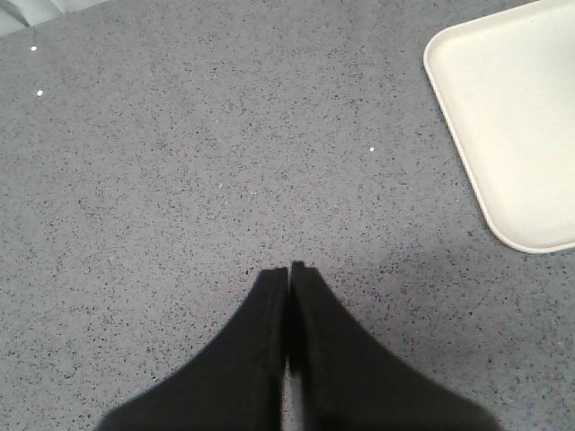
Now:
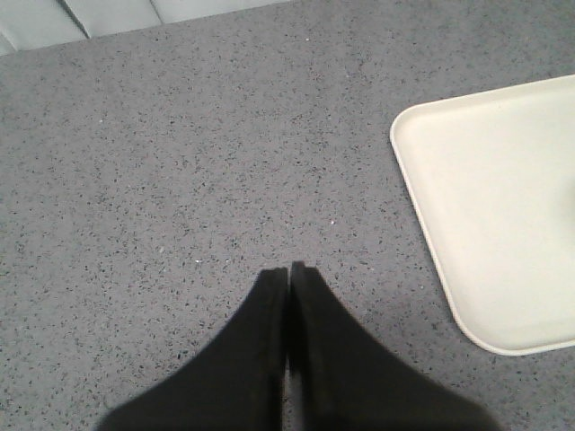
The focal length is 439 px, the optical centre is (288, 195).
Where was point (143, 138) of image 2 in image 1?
[190, 86]
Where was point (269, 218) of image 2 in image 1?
[312, 150]
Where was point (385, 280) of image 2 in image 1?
[423, 197]
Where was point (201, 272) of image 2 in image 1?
[257, 202]
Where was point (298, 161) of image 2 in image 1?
[336, 94]
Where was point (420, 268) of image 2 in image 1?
[455, 183]
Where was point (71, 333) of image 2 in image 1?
[154, 260]
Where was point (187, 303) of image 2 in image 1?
[248, 229]
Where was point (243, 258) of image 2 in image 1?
[292, 187]
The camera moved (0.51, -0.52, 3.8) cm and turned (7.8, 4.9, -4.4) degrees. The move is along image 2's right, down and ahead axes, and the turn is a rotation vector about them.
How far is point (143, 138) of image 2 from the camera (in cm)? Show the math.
In image 1: (190, 86)
Lens distortion: small
Corrected for the turn = (190, 86) rotated by (-7.8, -4.9, 4.4) degrees = (159, 137)
Shift in x = 159 - 143 = 16 px
Pixels from centre = 159 - 288 = -129 px
Depth = (focal length * move right - pixels from centre * move ahead) / shift = (439 * 0.51 - (-129) * 3.8) / 16 = (223.89 - (-490.2)) / 16 = 714.09 / 16 = 44.6 cm
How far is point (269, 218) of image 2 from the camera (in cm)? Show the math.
In image 1: (312, 150)
Lens distortion: small
Corrected for the turn = (312, 150) rotated by (-7.8, -4.9, 4.4) degrees = (275, 210)
Shift in y = 210 - 218 = -8 px, too small to triangulate
Depth by eye ≈ 37.3 cm
